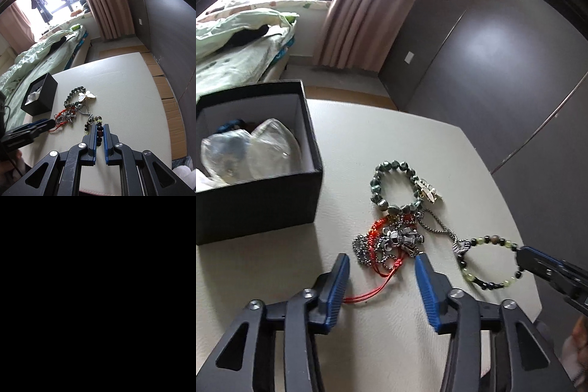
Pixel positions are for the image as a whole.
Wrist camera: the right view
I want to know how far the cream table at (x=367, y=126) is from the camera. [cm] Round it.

23

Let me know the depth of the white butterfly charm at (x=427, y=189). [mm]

190

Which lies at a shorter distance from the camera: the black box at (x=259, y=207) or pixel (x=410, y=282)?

black box at (x=259, y=207)

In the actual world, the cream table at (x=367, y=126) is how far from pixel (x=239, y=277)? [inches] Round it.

8

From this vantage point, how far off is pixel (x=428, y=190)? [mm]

189

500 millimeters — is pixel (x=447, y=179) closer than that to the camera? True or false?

true

